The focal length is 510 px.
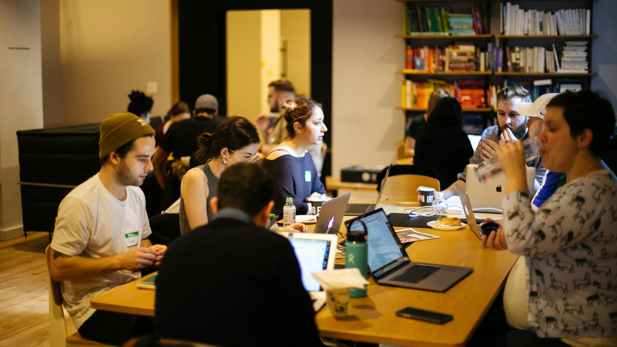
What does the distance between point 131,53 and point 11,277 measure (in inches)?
148

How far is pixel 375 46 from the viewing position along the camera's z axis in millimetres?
6316

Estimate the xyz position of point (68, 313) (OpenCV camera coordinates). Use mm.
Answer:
(-931, 544, 1964)

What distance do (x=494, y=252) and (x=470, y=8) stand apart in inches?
177

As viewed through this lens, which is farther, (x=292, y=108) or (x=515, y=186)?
(x=292, y=108)

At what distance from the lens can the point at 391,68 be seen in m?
6.30

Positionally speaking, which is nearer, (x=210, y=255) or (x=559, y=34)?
(x=210, y=255)

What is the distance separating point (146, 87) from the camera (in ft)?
22.5

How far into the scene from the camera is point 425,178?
358 cm

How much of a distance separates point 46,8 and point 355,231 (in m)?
6.73

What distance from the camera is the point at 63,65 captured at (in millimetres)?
7141

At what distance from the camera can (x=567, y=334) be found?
5.13ft

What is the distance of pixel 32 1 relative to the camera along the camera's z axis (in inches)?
200

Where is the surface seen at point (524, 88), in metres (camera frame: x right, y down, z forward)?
(1.62, -0.64, 3.79)

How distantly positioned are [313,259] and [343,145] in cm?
497

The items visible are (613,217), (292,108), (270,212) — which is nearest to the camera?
(613,217)

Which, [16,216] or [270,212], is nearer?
[270,212]

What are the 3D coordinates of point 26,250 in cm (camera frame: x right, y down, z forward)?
(-263, 71, 472)

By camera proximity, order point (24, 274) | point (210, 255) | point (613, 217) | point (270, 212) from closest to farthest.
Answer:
point (210, 255)
point (613, 217)
point (270, 212)
point (24, 274)

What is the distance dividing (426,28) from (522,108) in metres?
3.25

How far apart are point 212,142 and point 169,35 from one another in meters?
4.69

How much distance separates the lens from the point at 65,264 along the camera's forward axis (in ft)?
6.18

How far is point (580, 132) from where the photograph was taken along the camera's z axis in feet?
5.22
